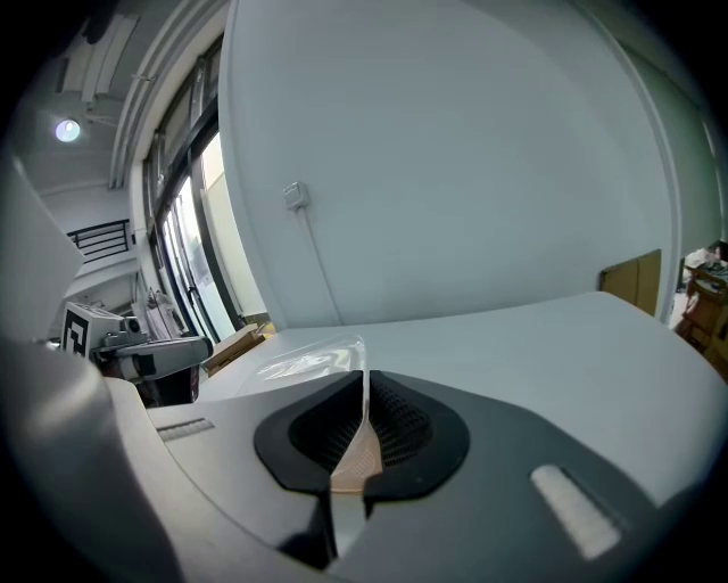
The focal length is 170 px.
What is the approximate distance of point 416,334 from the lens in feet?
1.405

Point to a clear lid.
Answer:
(304, 360)

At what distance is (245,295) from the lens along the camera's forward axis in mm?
1304

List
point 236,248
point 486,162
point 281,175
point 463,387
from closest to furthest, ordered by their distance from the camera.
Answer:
point 463,387, point 486,162, point 281,175, point 236,248

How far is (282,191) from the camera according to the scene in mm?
578

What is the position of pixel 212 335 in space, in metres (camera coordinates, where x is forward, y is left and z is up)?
(1.647, 1.887, -0.585)

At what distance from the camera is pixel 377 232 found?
538 mm

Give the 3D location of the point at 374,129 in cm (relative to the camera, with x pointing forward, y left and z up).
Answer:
(42.8, -2.8, 50.2)

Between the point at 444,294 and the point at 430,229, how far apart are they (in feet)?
0.698

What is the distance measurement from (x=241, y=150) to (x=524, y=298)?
4.266 ft

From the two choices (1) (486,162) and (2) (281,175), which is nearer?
(1) (486,162)

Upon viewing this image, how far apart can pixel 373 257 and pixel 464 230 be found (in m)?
0.299

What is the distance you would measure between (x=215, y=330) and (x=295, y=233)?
6.523 feet

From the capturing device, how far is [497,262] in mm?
456

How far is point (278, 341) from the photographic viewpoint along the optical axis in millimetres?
644

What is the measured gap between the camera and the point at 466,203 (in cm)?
43.3

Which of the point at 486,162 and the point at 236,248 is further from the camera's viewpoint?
the point at 236,248

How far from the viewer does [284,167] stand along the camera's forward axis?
543 millimetres
